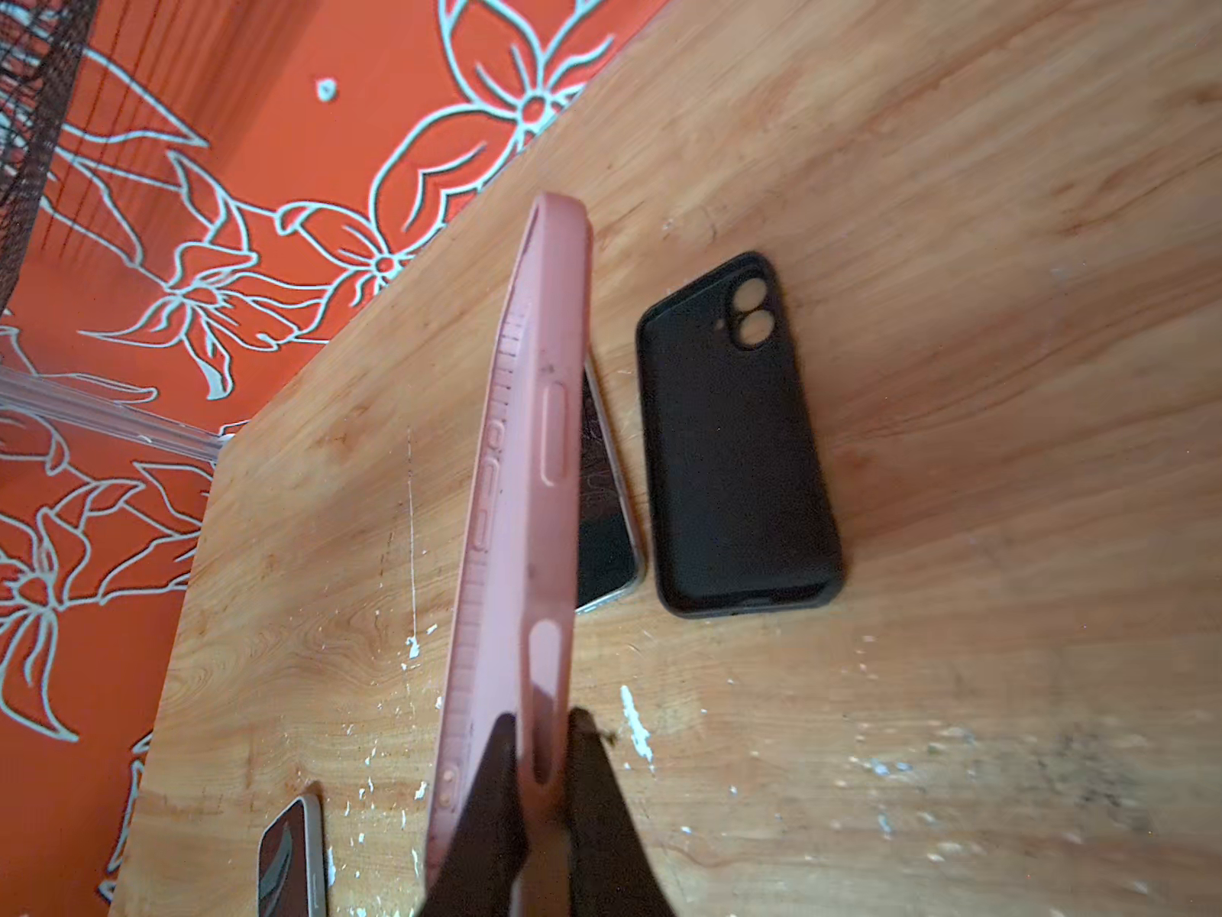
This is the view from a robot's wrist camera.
from the camera's view, the phone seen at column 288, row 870 is, relative to the black case seen at column 746, row 539, on the left.
In image terms, the vertical direction the phone must move to reach the black case seen at column 746, row 539 is up.
versus the phone, the black case seen at column 746, row 539 in camera depth: closer
